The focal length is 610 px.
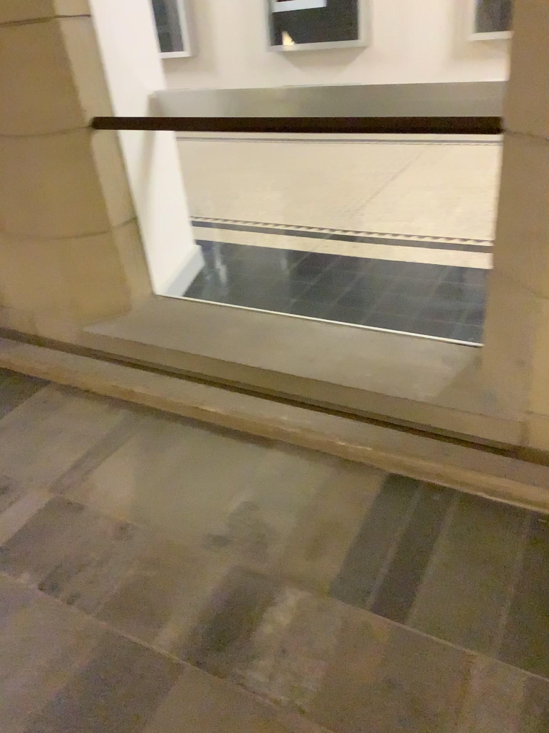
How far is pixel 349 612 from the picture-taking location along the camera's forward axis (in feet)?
4.96

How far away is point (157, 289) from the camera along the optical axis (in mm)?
2930

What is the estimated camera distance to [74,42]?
2.21 metres

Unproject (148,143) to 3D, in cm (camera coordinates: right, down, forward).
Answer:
(-55, -95, 269)

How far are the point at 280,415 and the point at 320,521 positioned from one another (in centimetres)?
46

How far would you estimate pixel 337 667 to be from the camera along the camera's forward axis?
1396 mm

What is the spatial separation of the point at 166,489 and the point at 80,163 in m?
1.34

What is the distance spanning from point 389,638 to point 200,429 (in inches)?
40.4

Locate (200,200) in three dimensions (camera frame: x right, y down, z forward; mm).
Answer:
(-552, -1193, 4594)

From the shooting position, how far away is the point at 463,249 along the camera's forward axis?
11.0ft

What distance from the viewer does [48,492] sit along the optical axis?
2.01 m

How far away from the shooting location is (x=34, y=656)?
150 centimetres

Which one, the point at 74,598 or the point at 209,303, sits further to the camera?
the point at 209,303

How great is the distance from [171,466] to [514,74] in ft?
5.11

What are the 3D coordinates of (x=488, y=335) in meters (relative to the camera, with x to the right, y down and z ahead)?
(0.70, -0.08, 1.96)

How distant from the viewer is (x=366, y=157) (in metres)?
4.84

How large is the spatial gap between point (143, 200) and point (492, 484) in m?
1.87

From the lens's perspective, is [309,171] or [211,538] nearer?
[211,538]

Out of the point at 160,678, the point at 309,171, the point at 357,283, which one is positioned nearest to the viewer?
the point at 160,678

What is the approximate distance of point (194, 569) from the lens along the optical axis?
1672 millimetres

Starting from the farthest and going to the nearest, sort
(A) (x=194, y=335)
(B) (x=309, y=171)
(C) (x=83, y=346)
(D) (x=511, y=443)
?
(B) (x=309, y=171)
(C) (x=83, y=346)
(A) (x=194, y=335)
(D) (x=511, y=443)

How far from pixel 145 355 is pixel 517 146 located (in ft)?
5.36
